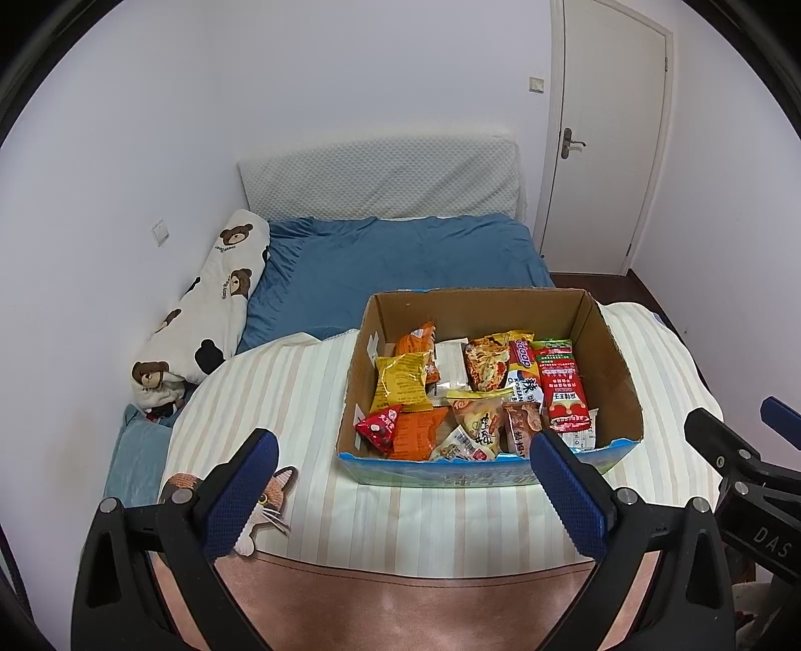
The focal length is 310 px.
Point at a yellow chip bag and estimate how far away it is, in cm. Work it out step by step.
Position in the image: (403, 381)
Edge pixels: (398, 356), (400, 404)
Size in the image = √((400 - 398)² + (404 - 356)²) = 48 px
True size ≈ 6.5 cm
Distance from the camera = focal length · true size / size in the image = 310 · 6.5 / 48 = 42.0 cm
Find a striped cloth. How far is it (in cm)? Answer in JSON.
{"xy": [281, 391], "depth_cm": 46.0}
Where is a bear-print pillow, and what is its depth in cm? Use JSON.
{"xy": [211, 301], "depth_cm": 99.0}
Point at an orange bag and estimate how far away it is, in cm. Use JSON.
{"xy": [418, 341], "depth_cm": 44.8}
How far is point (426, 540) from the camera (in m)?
0.305
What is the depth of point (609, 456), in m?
0.261
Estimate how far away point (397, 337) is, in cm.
49.4
